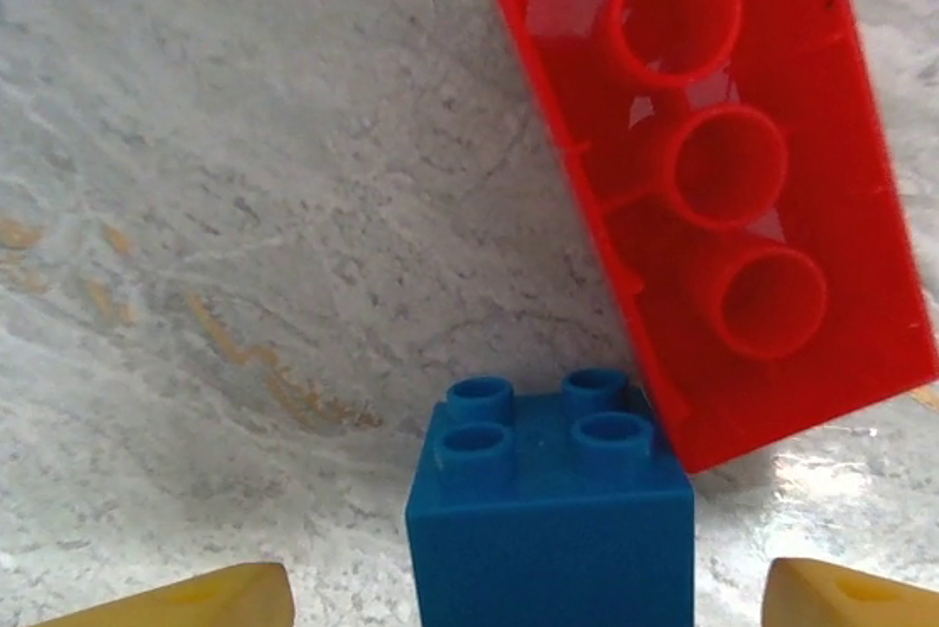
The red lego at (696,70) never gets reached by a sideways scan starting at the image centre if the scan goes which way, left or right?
left

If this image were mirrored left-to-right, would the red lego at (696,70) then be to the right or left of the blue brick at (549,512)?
left

